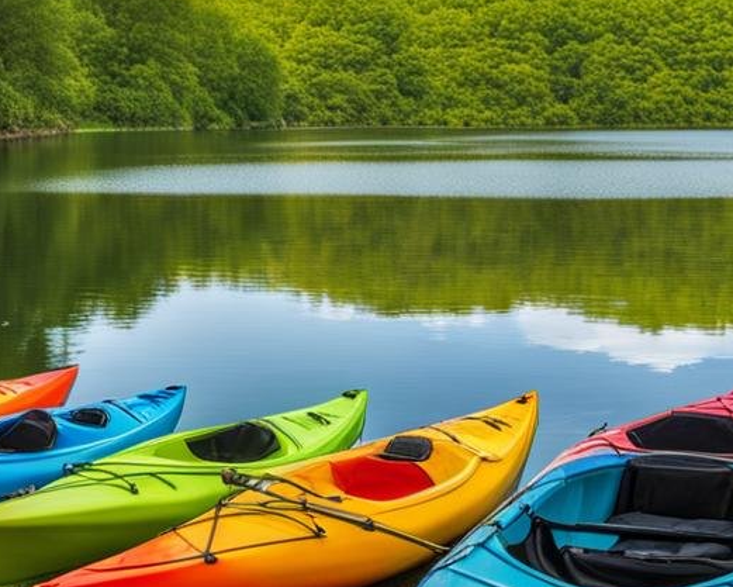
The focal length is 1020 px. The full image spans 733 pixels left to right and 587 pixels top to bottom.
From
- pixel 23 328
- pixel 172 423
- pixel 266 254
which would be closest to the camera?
pixel 172 423

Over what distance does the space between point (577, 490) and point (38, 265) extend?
12536mm

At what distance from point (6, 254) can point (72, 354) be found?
7011mm

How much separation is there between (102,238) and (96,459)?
13615 millimetres

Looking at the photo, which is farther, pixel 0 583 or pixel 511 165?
pixel 511 165

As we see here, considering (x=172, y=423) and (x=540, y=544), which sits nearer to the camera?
(x=540, y=544)

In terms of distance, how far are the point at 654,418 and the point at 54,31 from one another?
5931 cm

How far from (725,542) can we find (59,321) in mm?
9217

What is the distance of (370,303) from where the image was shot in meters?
13.7

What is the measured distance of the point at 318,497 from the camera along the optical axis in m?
5.00

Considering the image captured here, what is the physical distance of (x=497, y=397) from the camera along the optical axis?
31.0 ft

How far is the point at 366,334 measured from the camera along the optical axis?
11895mm

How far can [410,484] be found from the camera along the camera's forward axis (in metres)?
5.74

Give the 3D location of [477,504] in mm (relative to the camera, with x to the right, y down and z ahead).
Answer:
(619, 1177, 5802)

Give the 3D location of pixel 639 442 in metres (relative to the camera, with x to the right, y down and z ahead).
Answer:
(1.53, 0.83, 5.82)

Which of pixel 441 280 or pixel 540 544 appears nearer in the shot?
pixel 540 544

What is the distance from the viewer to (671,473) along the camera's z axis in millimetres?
5401

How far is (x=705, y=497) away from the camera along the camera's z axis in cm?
536

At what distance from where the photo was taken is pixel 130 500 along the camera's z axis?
5089 millimetres

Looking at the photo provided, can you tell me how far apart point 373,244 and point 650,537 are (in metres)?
14.1

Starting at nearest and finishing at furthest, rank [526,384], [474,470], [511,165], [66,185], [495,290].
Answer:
1. [474,470]
2. [526,384]
3. [495,290]
4. [66,185]
5. [511,165]

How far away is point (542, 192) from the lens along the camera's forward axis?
28668 millimetres

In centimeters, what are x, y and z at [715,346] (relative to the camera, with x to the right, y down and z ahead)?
(383, 58, 1137)
